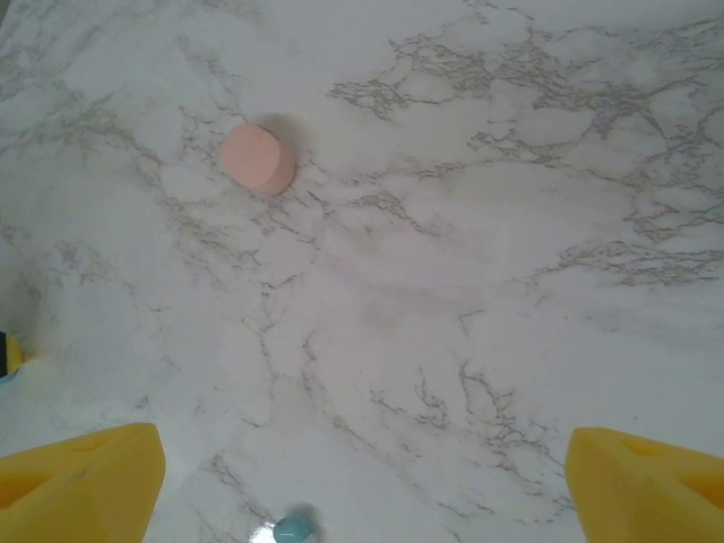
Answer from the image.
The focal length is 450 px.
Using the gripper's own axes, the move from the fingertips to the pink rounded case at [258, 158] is 2.9 in to the left, 0.4 in up and 9.5 in forward.
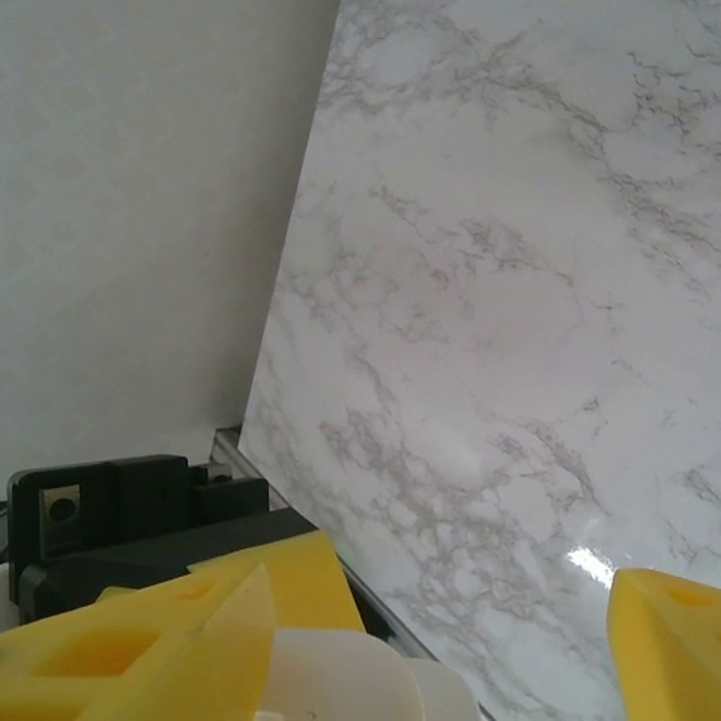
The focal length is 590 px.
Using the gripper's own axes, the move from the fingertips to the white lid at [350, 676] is 0.5 in to the left, 0.4 in down and 0.3 in back.
